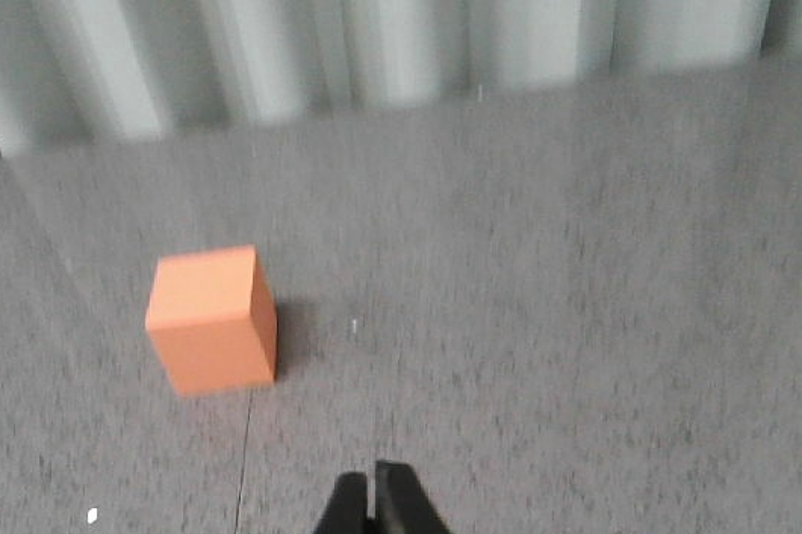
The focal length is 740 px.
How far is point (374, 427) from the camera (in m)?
0.42
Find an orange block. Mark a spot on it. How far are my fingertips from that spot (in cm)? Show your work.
Where the fingertips would meet: at (381, 525), depth ≈ 11.7 cm
Orange block: at (211, 315), depth ≈ 41.7 cm
Forward = object depth - fingertip depth = 41.7 - 11.7 = 30.0 cm
Right of the fingertips ≈ -8.8 cm
Down from the fingertips ≈ -3.5 cm
Total distance = sqrt(forward^2 + right^2 + down^2) = sqrt(30.0^2 + (-8.8)^2 + (-3.5)^2) = 31.5 cm
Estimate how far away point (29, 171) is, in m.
0.68
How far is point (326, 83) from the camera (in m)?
0.70
